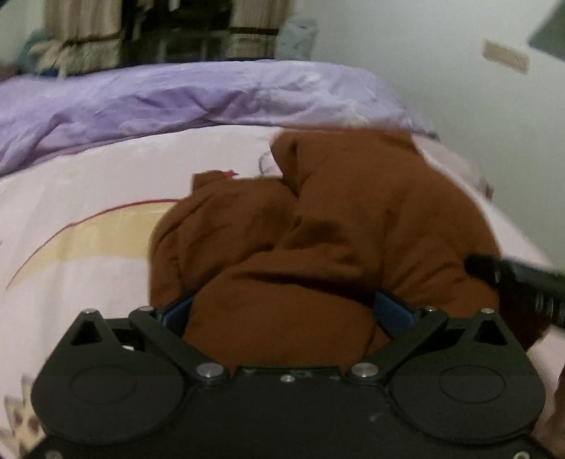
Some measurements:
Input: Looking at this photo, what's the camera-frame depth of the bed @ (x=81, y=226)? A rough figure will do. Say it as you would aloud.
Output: Twenty-one centimetres
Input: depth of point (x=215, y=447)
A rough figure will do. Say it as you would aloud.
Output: Three centimetres
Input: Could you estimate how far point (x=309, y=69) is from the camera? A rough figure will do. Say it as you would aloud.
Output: Sixty-six centimetres
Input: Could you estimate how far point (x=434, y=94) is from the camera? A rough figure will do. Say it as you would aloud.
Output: One hundred nine centimetres
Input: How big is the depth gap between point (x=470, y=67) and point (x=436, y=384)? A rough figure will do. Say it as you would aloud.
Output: Eighty centimetres
